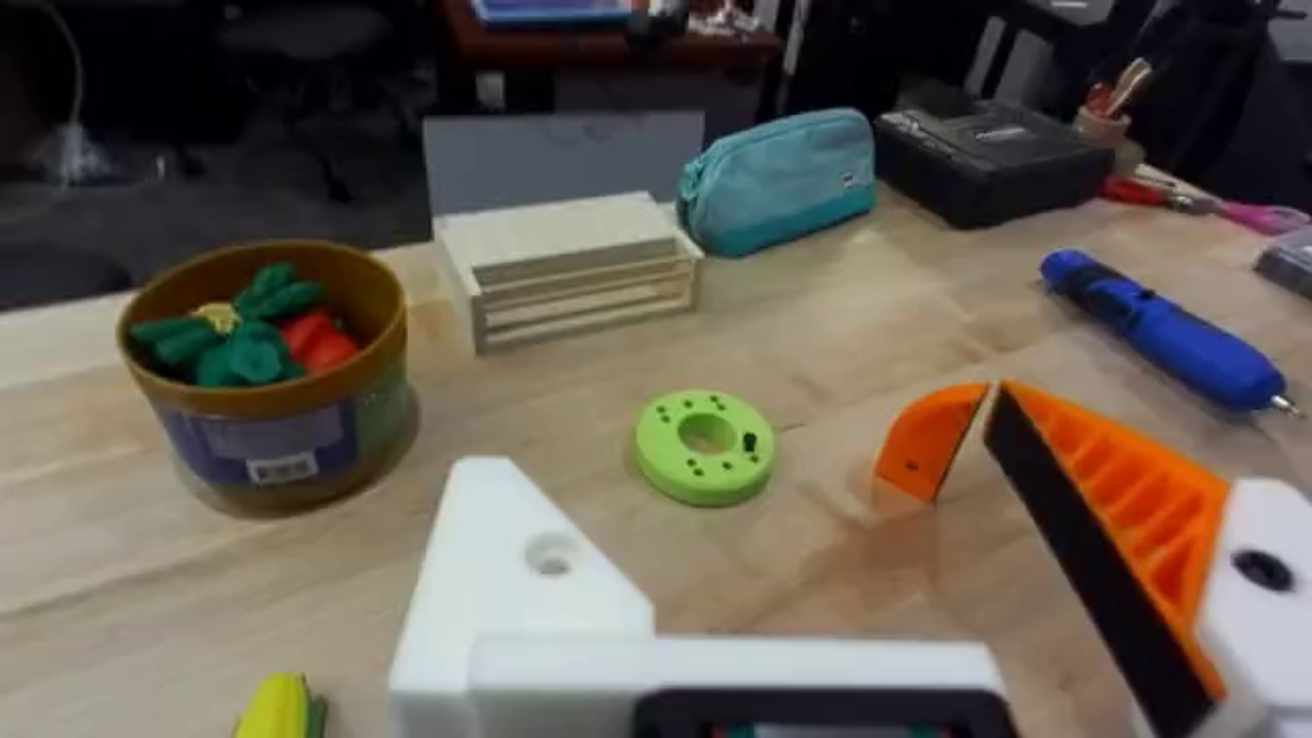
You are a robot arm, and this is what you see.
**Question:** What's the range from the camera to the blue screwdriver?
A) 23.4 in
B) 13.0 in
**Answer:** A

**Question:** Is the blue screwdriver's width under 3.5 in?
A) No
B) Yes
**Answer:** B

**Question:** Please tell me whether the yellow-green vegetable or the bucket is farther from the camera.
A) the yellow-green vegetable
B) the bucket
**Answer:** B

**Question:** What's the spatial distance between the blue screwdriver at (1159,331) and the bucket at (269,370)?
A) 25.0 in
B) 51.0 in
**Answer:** A

